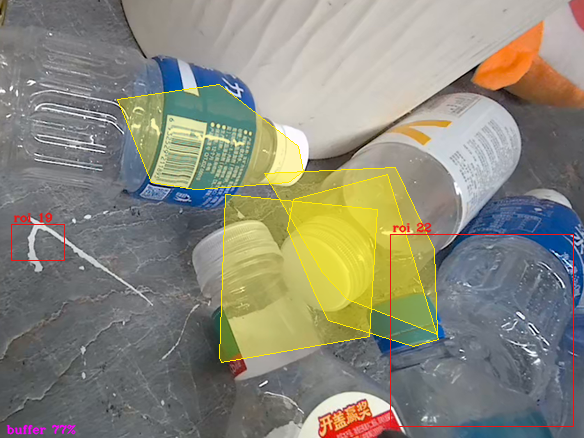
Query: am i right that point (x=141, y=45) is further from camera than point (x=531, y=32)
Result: No
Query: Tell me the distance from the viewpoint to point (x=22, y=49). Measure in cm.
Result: About 15.7 cm
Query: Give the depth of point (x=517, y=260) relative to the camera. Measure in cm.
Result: About 29.2 cm
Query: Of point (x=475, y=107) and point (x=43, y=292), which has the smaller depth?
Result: Point (x=43, y=292)
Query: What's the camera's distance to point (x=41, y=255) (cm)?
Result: About 19.1 cm
